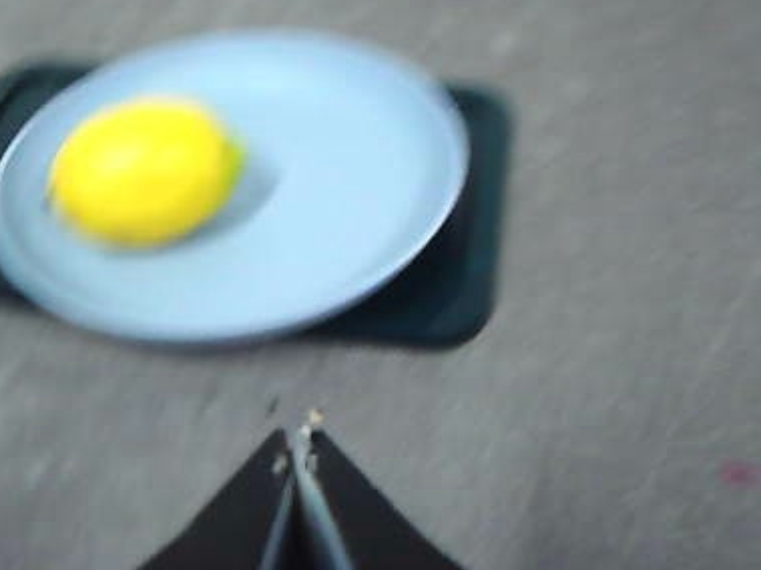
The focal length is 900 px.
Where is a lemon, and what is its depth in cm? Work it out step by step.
Location: (137, 171)
Endpoints: (84, 232), (207, 108)
Size in pixels = √((207 − 84)² + (232 − 108)²) = 175 px
True size ≈ 7.2 cm
Distance from the camera = focal length × true size ÷ size in pixels = 900 × 7.2 ÷ 175 = 37.0 cm
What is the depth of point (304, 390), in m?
0.340
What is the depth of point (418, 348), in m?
0.349
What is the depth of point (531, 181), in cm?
41.2
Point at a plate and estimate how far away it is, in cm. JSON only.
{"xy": [344, 183], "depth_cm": 40.2}
